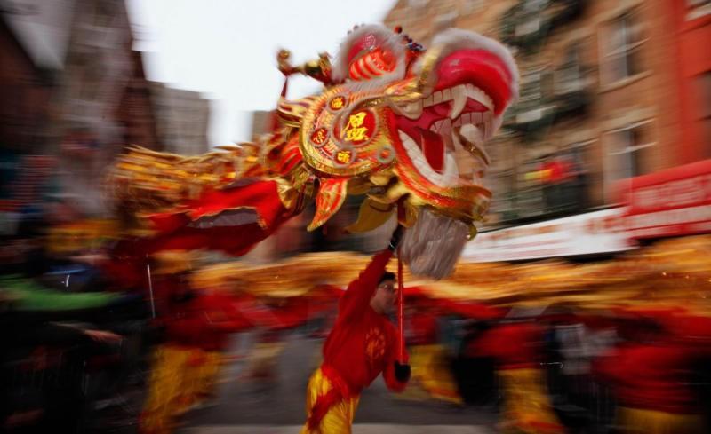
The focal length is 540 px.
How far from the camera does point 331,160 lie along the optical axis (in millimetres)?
2939

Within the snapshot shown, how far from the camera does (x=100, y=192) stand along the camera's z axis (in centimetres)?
331

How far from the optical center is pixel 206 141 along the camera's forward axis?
26.1ft

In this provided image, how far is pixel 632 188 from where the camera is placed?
425cm

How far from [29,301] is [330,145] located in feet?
5.43

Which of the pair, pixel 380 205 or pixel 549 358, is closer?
pixel 380 205

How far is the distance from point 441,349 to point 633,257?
7.93ft

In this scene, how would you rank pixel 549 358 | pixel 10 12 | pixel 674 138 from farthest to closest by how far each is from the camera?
pixel 674 138
pixel 549 358
pixel 10 12

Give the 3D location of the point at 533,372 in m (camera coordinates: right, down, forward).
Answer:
(1.41, 1.23, 4.28)

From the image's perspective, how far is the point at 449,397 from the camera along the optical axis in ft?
17.7

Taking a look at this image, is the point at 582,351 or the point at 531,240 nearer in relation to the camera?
the point at 582,351

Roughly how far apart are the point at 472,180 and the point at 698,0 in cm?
486

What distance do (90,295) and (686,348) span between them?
3.20 meters

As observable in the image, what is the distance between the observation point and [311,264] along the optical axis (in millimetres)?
4668

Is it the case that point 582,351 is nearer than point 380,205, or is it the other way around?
point 380,205

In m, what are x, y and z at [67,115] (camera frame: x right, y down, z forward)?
(-1.71, -0.60, 3.20)

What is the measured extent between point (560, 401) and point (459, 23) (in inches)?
290

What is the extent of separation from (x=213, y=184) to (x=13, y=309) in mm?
1183

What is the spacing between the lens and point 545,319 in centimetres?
403

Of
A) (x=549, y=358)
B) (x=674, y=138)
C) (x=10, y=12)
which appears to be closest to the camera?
(x=10, y=12)

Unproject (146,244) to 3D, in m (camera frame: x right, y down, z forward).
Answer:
(-1.20, 0.16, 3.10)

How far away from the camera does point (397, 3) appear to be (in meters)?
11.3

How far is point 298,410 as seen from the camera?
530 centimetres
